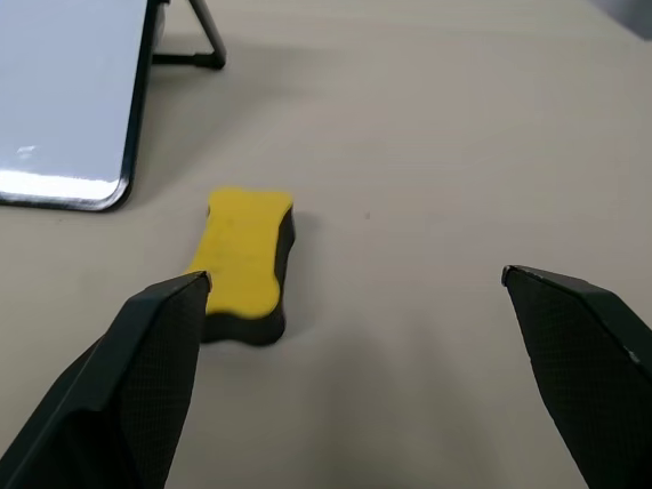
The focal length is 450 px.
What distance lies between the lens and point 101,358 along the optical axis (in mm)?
62

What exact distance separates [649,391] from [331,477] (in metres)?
0.09

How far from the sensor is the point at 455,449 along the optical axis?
13.2 centimetres

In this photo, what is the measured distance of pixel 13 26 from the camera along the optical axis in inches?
8.58

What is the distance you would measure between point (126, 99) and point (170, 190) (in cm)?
5.0

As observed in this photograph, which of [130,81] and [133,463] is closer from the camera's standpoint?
[133,463]

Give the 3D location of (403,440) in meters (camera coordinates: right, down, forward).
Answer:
(0.023, 0.059, 0.136)

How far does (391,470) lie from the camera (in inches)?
5.09

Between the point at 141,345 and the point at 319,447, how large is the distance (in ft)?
0.28

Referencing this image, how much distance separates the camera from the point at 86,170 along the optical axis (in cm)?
21.0

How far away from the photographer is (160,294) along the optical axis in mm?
77

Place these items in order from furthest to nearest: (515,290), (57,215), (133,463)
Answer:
(57,215) > (515,290) > (133,463)

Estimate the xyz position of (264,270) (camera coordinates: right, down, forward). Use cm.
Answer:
(-2.3, 0.9, 16.5)

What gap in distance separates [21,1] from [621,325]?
0.932 feet

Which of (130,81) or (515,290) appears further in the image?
(130,81)

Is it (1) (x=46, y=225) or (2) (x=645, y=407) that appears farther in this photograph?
(1) (x=46, y=225)

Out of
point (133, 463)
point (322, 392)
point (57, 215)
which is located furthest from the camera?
point (57, 215)

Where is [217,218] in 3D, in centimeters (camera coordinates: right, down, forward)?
(-4.4, -1.1, 18.3)

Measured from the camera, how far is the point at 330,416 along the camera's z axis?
0.14 m

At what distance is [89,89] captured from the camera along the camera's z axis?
21.8 cm

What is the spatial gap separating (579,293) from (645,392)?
0.061 ft

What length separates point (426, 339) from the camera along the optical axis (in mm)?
163

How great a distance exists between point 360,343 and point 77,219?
5.52 inches
